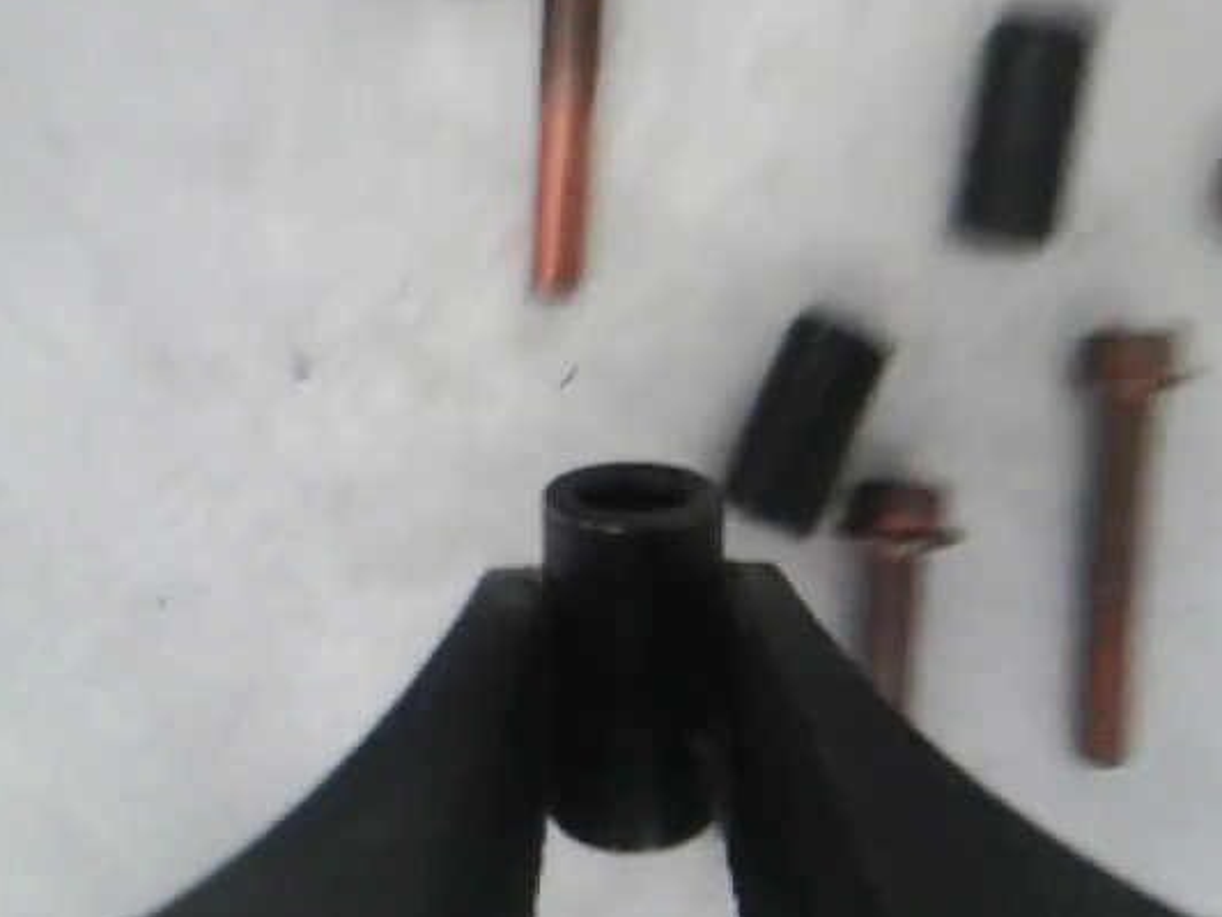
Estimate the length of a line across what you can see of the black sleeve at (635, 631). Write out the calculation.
Real size ≈ 3.6 cm
Edges: (635, 463), (635, 851)
Size in the image = 851 − 463 = 388 px
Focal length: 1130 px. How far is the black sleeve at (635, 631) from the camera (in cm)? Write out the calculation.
Depth = focal length × real size ÷ size in the image = 1130 × 3.6 ÷ 388 = 10.5 cm
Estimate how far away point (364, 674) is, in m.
0.208
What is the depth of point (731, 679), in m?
0.100
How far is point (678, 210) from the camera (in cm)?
22.7
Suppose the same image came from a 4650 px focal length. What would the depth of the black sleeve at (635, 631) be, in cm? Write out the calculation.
Depth = focal length × real size ÷ size in the image = 4650 × 3.6 ÷ 388 = 43.1 cm
